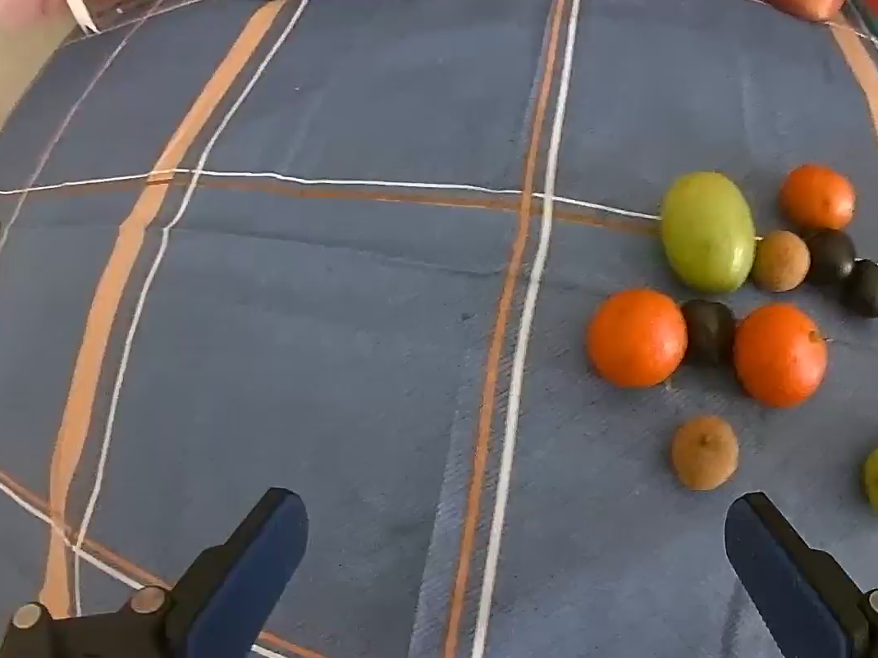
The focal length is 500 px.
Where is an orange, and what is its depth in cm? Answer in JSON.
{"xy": [637, 327], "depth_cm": 16.9}
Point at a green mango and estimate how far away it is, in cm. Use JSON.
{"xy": [706, 212], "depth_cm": 18.0}
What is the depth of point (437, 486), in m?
0.181
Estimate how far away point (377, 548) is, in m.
0.173
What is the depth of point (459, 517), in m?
0.176
